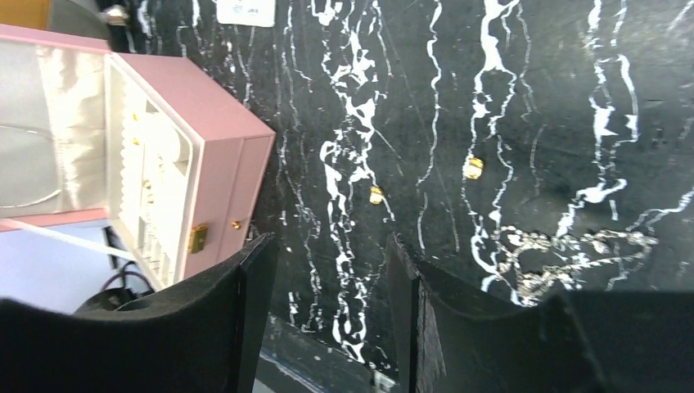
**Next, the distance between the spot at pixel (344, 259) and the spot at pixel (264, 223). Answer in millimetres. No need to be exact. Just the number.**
115

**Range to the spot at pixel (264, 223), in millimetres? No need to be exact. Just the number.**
396

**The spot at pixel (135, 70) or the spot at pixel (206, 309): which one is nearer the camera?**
spot at pixel (206, 309)

